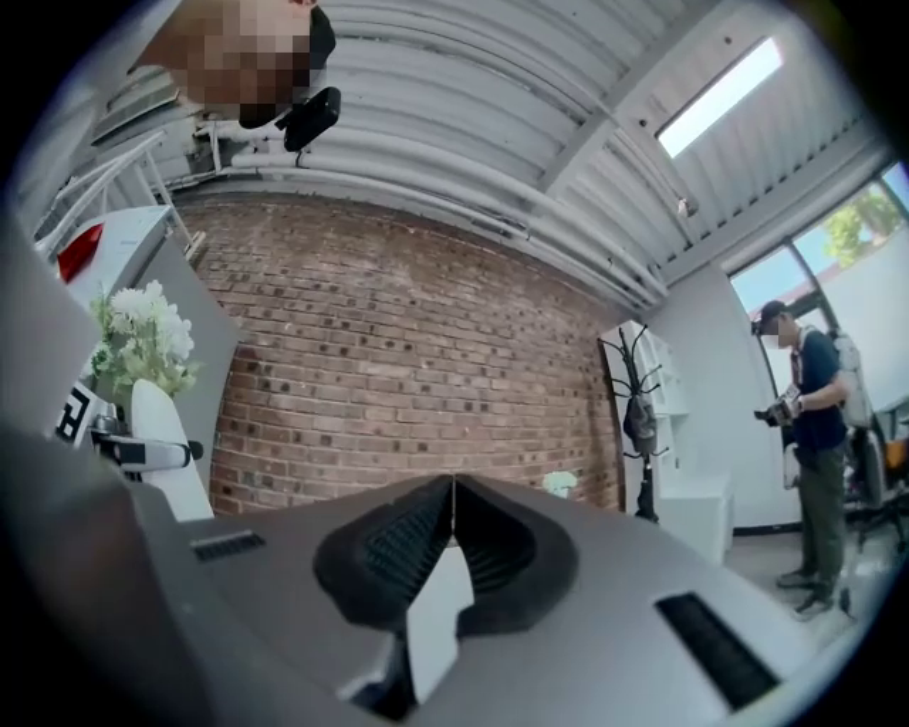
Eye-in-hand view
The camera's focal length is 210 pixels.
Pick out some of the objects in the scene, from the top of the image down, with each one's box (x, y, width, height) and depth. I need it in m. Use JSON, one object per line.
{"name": "black coat rack", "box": [599, 325, 69, 199], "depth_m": 0.818}
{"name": "white flower bouquet", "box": [543, 471, 35, 27], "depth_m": 0.675}

